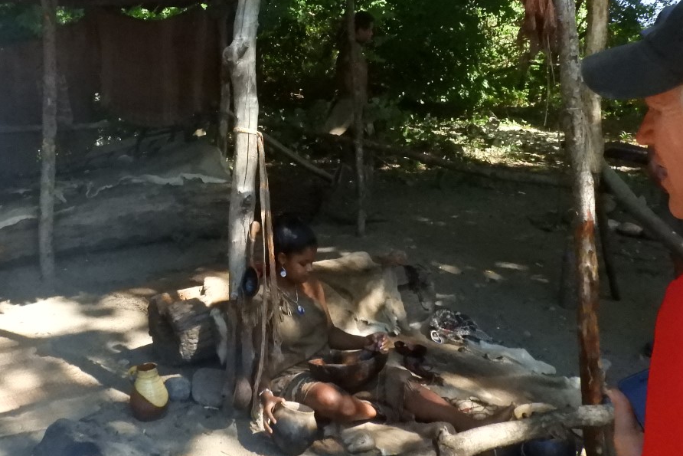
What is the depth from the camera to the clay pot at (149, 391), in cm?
315.5
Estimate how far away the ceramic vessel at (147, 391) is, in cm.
315.5
